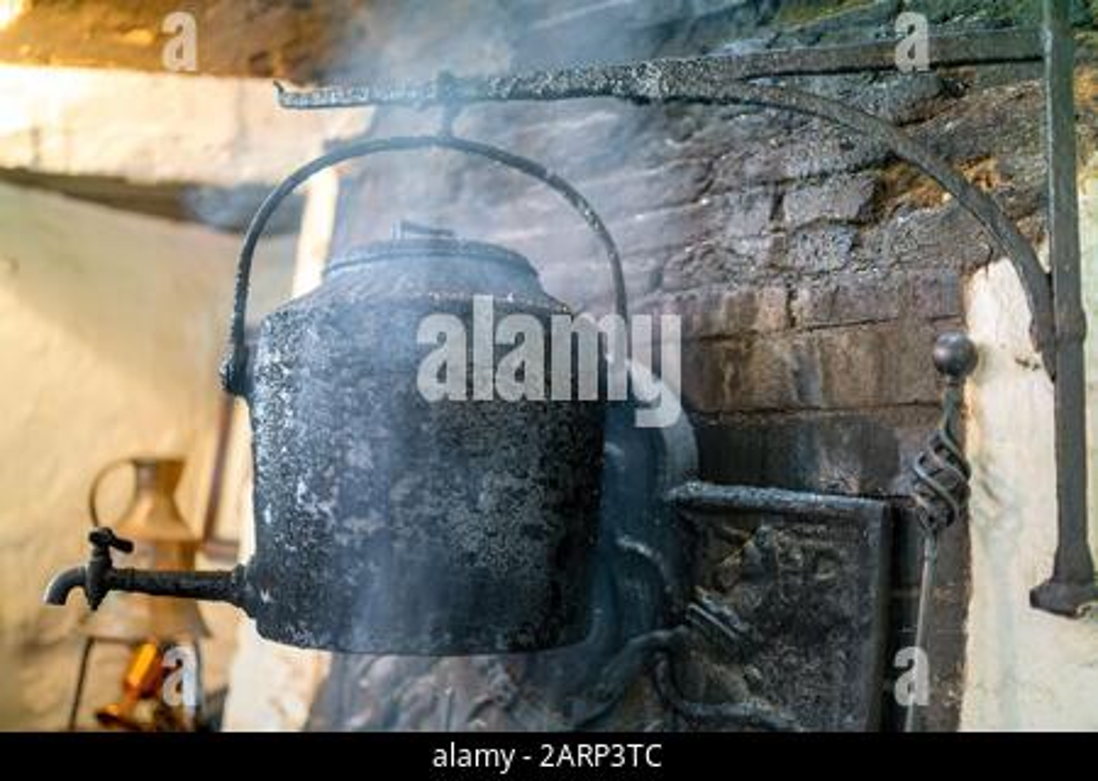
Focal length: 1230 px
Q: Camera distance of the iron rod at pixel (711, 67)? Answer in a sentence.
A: The iron rod at pixel (711, 67) appears at a camera distance of 40.2 inches.
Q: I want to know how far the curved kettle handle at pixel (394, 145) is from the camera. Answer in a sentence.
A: In this image, the depth of the curved kettle handle at pixel (394, 145) is roughly 41.4 inches.
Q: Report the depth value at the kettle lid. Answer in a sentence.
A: The kettle lid sits 41.0 inches from the camera.
